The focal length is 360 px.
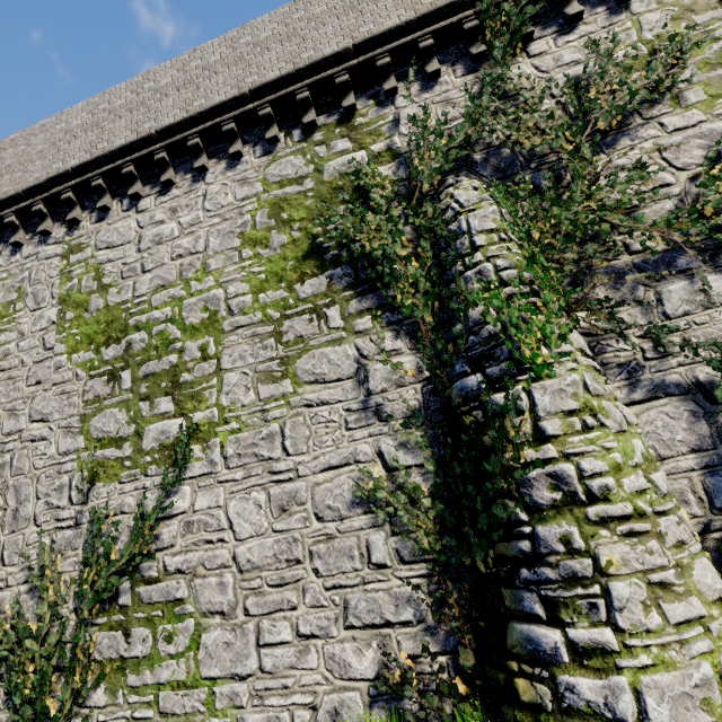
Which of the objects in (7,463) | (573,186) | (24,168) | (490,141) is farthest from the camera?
(24,168)

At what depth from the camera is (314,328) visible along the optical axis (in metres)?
7.30

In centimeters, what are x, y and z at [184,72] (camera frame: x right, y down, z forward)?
(-475, -776, 972)

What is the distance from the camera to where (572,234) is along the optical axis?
6102mm

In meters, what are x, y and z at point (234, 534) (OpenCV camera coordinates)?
(-2.32, 3.17, 6.61)

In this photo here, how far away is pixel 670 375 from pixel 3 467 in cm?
1353

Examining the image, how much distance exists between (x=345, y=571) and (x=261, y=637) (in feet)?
5.99

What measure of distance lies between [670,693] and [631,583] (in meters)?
0.96

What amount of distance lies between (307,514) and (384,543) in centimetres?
142

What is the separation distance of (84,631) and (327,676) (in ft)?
15.4

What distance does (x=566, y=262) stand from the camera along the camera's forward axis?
6.06 m

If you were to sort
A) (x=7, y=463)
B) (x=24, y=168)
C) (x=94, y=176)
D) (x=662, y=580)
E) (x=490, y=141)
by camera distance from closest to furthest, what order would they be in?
(x=662, y=580) → (x=490, y=141) → (x=7, y=463) → (x=94, y=176) → (x=24, y=168)

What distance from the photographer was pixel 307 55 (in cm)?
870

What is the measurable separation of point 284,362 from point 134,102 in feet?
29.4

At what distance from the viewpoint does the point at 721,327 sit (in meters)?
5.56

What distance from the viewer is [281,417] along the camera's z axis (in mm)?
6977

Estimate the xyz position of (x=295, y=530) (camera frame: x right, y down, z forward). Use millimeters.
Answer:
(-1162, 2989, 6355)

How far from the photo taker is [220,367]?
761cm

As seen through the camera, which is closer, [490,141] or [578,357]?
[578,357]

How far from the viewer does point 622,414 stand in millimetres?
4891

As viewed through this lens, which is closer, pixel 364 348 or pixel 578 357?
pixel 578 357

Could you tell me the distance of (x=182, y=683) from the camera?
616cm

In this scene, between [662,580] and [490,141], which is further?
[490,141]
